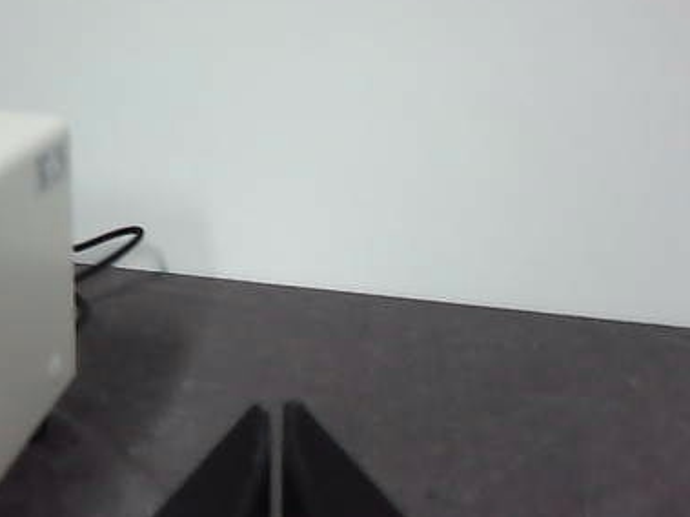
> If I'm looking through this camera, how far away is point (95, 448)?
~0.510 meters
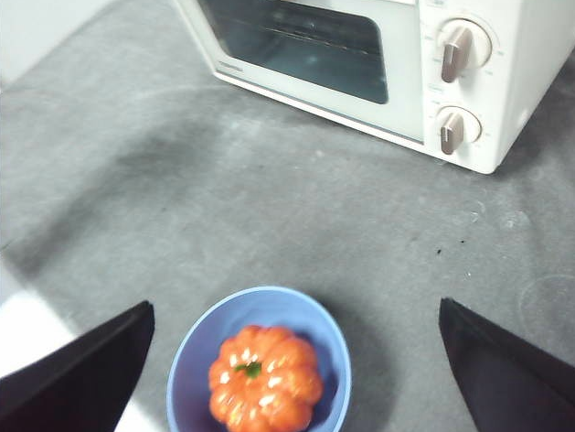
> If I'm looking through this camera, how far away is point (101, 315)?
~0.423 meters
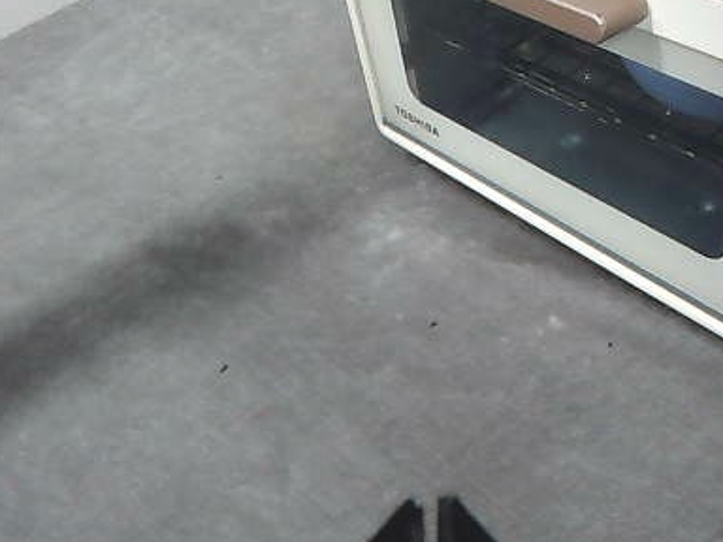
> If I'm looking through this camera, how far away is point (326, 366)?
~0.475 meters
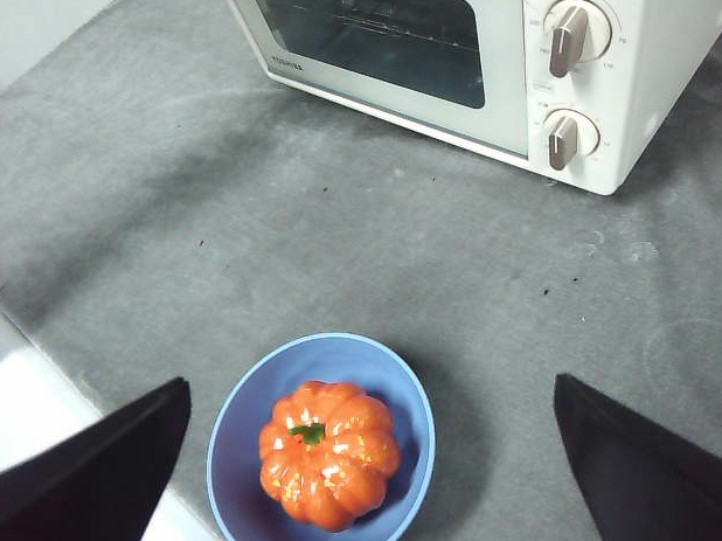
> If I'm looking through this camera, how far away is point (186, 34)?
~0.684 meters
